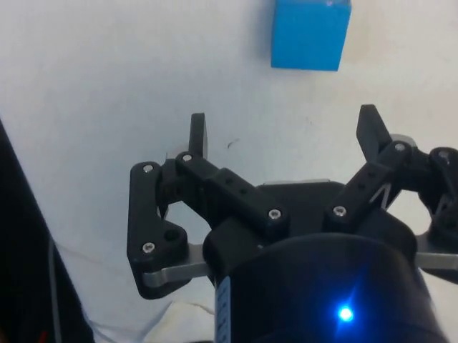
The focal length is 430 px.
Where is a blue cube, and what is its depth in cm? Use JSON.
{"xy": [309, 35], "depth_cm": 30.8}
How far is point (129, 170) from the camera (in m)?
0.470
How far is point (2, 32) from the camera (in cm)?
38.0
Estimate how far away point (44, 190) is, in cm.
50.0
